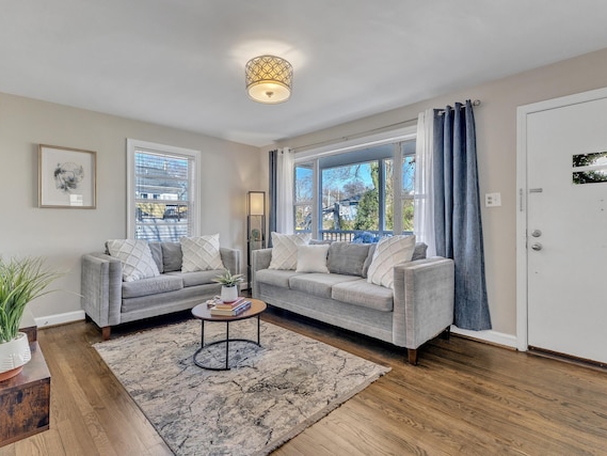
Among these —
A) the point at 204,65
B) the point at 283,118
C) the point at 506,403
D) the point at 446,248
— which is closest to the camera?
the point at 506,403

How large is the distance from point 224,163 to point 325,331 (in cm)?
299

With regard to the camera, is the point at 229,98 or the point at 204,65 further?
the point at 229,98

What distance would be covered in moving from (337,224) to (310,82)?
208cm

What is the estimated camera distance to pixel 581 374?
2.36m

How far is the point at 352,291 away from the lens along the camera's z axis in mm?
2831

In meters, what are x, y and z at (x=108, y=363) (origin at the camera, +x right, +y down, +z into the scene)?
(-1.52, 1.06, 2.44)

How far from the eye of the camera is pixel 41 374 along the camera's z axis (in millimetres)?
950

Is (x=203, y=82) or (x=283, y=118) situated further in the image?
(x=283, y=118)

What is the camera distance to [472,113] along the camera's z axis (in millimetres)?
3015

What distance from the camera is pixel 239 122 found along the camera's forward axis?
4041 mm

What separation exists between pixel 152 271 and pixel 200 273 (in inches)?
20.9

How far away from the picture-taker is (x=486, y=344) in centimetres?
294

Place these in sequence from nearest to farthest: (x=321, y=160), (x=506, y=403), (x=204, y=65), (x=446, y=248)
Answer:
(x=506, y=403) → (x=204, y=65) → (x=446, y=248) → (x=321, y=160)

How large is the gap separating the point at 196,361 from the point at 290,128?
10.3ft

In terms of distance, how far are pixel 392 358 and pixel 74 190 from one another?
12.1 feet

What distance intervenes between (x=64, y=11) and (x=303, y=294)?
2869 millimetres

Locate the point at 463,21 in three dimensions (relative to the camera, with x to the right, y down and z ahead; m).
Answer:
(1.03, -1.33, 2.07)

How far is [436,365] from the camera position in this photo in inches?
97.9

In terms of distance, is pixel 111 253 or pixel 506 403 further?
pixel 111 253

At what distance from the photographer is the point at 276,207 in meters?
4.94

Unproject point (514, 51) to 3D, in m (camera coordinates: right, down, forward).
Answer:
(1.60, -1.33, 2.44)

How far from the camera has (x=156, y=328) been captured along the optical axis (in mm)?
3259
